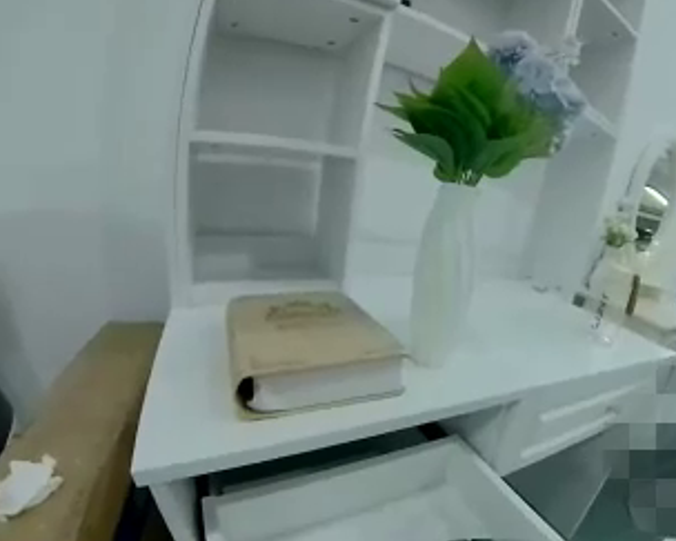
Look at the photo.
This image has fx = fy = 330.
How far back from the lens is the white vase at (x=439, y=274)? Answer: That's 13.9 inches.
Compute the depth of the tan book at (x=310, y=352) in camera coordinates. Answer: That's 12.2 inches.
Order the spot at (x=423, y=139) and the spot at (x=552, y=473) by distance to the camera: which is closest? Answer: The spot at (x=423, y=139), I think.
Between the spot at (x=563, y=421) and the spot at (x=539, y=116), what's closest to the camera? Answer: the spot at (x=539, y=116)
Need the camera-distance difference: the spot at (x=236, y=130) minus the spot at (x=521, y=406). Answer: Around 15.3 inches deeper.
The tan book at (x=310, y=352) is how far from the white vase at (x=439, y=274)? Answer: My estimate is 6.1 inches.
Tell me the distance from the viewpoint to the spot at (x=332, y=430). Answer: About 10.5 inches from the camera.
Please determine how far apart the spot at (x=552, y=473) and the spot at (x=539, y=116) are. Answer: 41.7 inches
